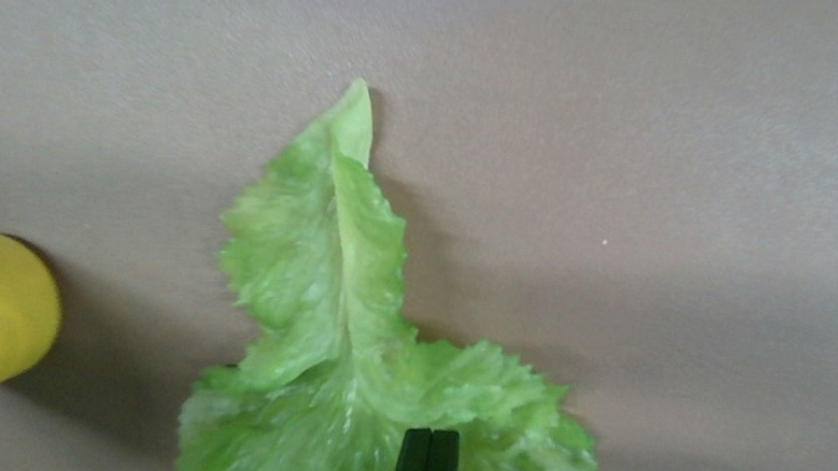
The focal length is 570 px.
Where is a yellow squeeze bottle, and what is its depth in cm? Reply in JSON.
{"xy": [19, 308], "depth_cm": 15.7}
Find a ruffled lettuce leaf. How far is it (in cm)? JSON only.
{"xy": [351, 345], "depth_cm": 17.1}
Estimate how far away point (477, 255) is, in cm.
17.4
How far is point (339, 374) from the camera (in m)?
0.171
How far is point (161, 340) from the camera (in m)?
0.180
